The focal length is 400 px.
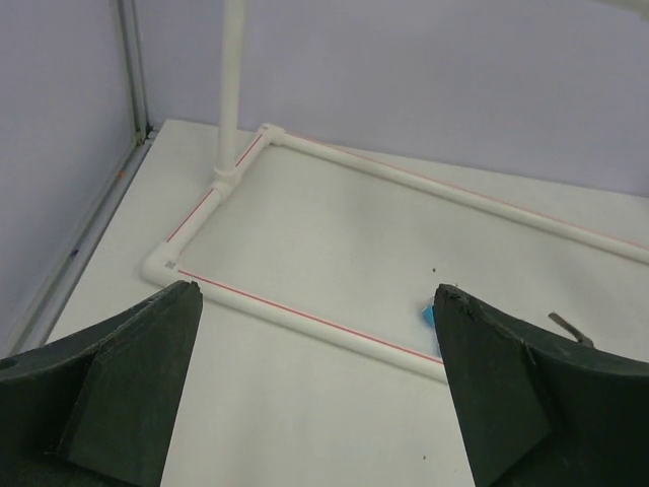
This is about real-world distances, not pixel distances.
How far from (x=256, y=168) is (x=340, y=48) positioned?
0.25 metres

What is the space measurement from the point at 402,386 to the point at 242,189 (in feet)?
1.28

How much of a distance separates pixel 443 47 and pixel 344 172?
0.902ft

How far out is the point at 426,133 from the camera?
0.81 meters

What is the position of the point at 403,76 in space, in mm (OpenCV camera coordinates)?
(141, -308, 722)

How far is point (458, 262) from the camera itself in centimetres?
62.4

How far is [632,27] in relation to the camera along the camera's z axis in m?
0.66

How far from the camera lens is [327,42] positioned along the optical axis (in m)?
0.68

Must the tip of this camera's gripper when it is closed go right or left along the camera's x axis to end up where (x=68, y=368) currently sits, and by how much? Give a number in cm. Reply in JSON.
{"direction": "left", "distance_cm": 4.5}

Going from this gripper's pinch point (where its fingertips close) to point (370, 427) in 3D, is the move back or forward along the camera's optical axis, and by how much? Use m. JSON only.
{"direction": "forward", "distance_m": 0.268}

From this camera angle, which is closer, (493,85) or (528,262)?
(528,262)

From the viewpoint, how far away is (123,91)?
680 mm

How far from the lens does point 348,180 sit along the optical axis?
725mm

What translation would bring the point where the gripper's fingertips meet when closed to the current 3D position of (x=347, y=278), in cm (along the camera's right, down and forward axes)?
(3.4, 2.8, 40.9)

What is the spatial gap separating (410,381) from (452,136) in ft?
1.78

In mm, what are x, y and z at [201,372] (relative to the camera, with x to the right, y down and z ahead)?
(-132, 135, 422)

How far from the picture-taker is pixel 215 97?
0.75 meters

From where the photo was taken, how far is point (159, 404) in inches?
4.42

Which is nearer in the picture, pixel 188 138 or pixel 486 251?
pixel 486 251

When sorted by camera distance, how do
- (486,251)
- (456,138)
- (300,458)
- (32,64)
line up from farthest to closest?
(456,138) → (486,251) → (32,64) → (300,458)

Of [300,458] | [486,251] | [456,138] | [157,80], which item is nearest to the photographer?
[300,458]

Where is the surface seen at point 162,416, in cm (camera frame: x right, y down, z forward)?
(-4.7, 5.0, 11.5)

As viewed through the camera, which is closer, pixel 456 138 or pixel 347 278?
pixel 347 278

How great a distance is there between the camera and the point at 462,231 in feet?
2.23

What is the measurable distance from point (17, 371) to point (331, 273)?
49.1 cm

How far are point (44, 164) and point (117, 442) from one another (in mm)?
522

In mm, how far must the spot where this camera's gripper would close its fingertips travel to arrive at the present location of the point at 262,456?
298
